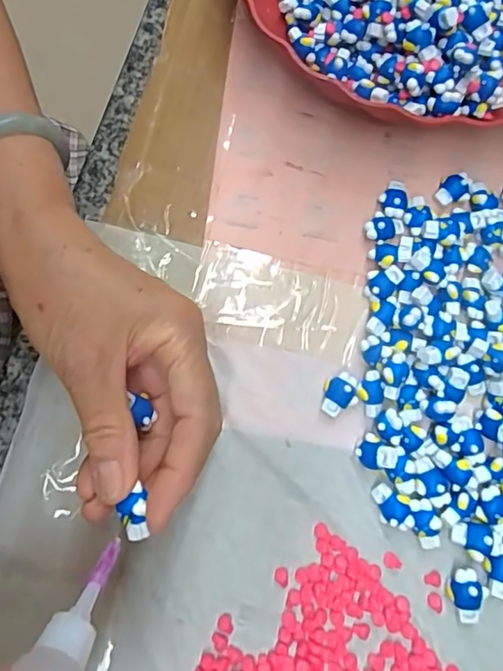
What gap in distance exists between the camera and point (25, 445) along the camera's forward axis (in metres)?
0.28

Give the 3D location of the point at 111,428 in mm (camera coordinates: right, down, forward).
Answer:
(-56, 33, 226)

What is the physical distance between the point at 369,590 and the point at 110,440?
14.4cm

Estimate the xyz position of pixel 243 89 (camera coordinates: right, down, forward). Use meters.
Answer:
(-0.005, -0.150, 0.303)

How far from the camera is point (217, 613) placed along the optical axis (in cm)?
27.9

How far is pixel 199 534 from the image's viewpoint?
0.921 feet

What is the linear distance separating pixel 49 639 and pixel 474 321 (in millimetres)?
229

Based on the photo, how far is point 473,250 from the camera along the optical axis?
0.962ft

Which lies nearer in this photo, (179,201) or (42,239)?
(42,239)

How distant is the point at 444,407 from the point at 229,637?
5.66 inches

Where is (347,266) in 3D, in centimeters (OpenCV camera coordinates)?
(5.2, -4.2, 29.6)

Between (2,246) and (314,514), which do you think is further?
(314,514)

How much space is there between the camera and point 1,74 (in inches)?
10.00

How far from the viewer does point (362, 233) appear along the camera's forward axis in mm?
294

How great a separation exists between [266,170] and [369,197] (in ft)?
0.20

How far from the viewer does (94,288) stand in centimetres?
22.4

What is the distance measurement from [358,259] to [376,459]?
0.331ft

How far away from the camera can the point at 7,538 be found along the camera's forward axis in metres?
0.28

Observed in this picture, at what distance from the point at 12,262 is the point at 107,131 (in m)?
0.12

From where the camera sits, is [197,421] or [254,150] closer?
[197,421]

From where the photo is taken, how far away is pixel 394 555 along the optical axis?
283 millimetres
